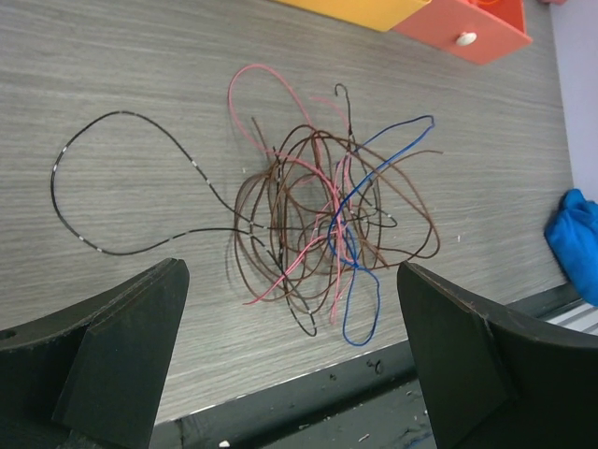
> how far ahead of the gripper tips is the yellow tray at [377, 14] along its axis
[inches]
12.2
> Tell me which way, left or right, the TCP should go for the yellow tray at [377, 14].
right
